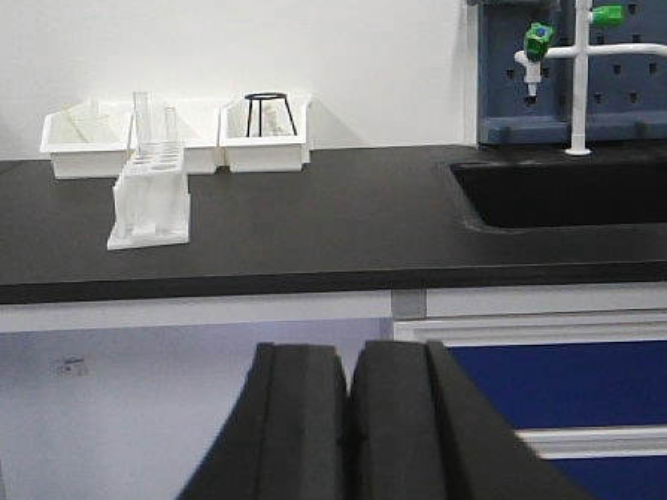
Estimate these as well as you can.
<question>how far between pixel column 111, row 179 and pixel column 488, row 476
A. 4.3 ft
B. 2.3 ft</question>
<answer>A</answer>
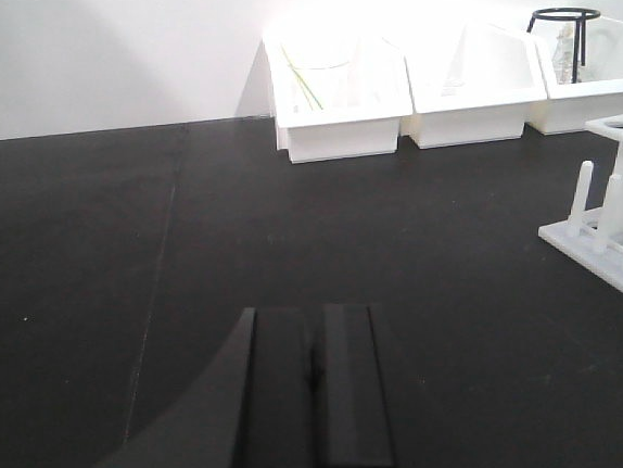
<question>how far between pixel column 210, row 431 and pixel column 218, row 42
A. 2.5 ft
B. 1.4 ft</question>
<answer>A</answer>
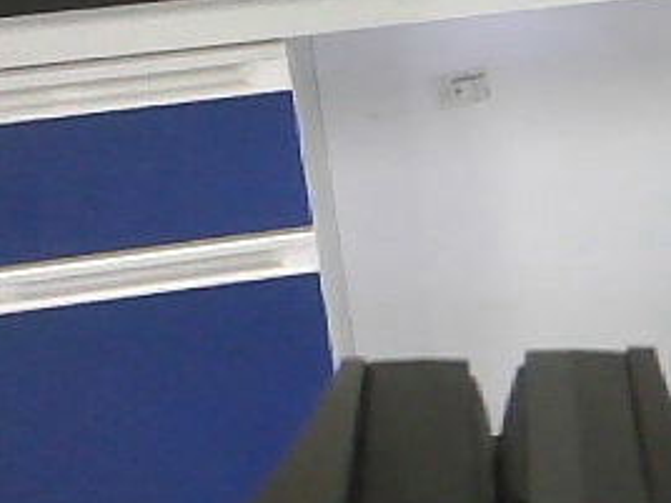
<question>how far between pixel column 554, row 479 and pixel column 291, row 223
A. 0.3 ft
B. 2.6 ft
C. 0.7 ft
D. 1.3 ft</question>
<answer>B</answer>
